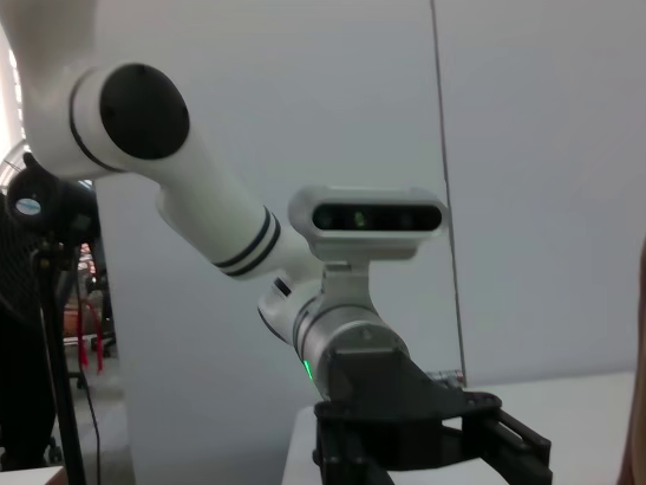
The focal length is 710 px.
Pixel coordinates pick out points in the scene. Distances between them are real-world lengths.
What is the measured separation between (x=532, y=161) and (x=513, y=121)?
0.168ft

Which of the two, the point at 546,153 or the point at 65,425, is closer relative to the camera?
the point at 546,153

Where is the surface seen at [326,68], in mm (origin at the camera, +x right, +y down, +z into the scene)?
(4, -198, 819)

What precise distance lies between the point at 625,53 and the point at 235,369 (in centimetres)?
57.6

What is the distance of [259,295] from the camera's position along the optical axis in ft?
2.759

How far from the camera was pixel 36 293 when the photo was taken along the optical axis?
1.783 m

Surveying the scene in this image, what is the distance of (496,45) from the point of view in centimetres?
81.0

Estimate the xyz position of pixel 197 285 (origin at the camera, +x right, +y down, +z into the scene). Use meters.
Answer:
(-0.146, 0.051, 0.842)

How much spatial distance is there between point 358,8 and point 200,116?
0.216m

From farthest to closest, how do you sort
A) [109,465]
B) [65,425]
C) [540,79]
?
[109,465] → [65,425] → [540,79]

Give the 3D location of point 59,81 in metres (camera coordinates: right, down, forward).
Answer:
(-0.184, -0.113, 0.515)

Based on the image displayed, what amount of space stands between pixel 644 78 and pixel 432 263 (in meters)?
0.316

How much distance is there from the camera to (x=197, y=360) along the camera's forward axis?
85.1 centimetres

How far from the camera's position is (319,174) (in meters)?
0.832

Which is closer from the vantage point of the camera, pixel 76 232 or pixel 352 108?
pixel 352 108

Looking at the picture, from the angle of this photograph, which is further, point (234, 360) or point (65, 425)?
point (65, 425)

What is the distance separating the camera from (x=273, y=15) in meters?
0.815

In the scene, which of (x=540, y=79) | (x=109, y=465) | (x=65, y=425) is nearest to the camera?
(x=540, y=79)

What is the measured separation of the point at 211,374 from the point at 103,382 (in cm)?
265.3

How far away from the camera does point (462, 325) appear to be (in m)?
0.843

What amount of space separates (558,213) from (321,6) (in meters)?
0.359

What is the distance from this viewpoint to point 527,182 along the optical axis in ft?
2.705

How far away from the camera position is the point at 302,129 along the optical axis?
82.7 centimetres
